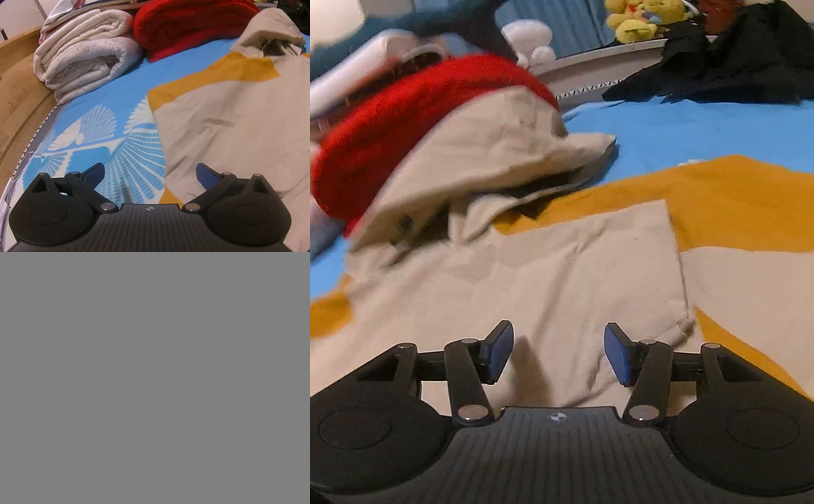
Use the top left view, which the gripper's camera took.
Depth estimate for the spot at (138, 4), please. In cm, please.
45.6 centimeters.
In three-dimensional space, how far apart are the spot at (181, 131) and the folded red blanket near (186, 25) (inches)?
18.7 inches.
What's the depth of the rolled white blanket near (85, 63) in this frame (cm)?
54.4 centimeters.
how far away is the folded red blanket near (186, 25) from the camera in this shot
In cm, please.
42.4 centimeters.
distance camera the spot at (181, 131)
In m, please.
0.169 meters.
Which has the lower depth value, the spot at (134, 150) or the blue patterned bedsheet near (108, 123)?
The spot at (134, 150).
